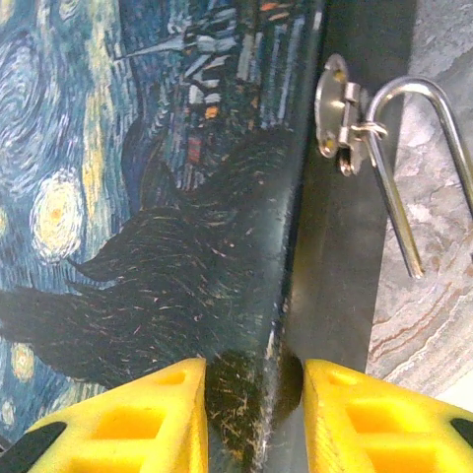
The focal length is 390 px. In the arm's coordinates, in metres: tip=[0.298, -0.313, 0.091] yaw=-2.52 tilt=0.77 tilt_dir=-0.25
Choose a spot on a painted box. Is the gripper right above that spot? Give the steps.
Painted box: pixel (79, 197)
Going straight down, the gripper lands at: (256, 382)
Error right in the image ≈ -0.062 m
Error up in the image ≈ 0.051 m
Image right, in the arm's axes = (cos(yaw), sin(yaw)) = (cos(-2.52), sin(-2.52)) = (-0.813, -0.582)
Image up, in the arm's axes = (-sin(yaw), cos(yaw)) = (0.582, -0.813)
Move = error right × image right + error up × image up = -0.062 × (-0.813, -0.582) + 0.051 × (0.582, -0.813) = (0.080, -0.005) m
New position = tip + move = (0.298, -0.313) + (0.080, -0.005) = (0.378, -0.318) m
Distance to move = √(0.080² + (-0.005)²) = 0.080 m
Lined up (within 0.02 m)? 0.080 ≥ 0.02, so no
